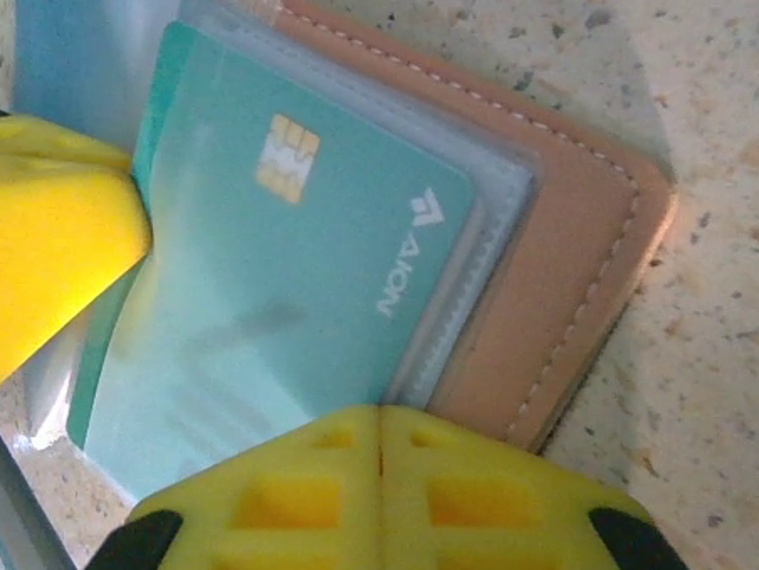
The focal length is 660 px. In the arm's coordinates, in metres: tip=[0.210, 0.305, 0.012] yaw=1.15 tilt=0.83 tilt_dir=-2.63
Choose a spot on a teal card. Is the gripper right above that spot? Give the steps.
Teal card: pixel (304, 273)
Spot straight below the gripper: (408, 428)
Offset right in the picture ≈ -0.009 m
Offset up in the picture ≈ 0.023 m
Picture right, in the arm's axes = (cos(yaw), sin(yaw)) = (cos(1.15), sin(1.15)) = (0.408, 0.913)
Picture up, in the arm's axes = (-sin(yaw), cos(yaw)) = (-0.913, 0.408)
Move = offset right · picture right + offset up · picture up = -0.009 · (0.408, 0.913) + 0.023 · (-0.913, 0.408) = (-0.025, 0.001) m
New position = tip + move = (0.210, 0.305) + (-0.025, 0.001) = (0.185, 0.306) m
Length of the move = √((-0.025)² + 0.001²) = 0.025 m
Lined up (within 0.02 m)? 0.025 ≥ 0.02, so no
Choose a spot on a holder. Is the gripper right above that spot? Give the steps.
Holder: pixel (573, 237)
Spot straight below the gripper: (408, 428)
Offset right in the picture ≈ 0.028 m
Offset up in the picture ≈ 0.029 m
Picture right, in the arm's axes = (cos(yaw), sin(yaw)) = (cos(1.15), sin(1.15)) = (0.408, 0.913)
Picture up, in the arm's axes = (-sin(yaw), cos(yaw)) = (-0.913, 0.408)
Move = offset right · picture right + offset up · picture up = 0.028 · (0.408, 0.913) + 0.029 · (-0.913, 0.408) = (-0.015, 0.037) m
New position = tip + move = (0.210, 0.305) + (-0.015, 0.037) = (0.195, 0.342) m
Length of the move = √((-0.015)² + 0.037²) = 0.040 m
Lined up (within 0.02 m)? 0.040 ≥ 0.02, so no
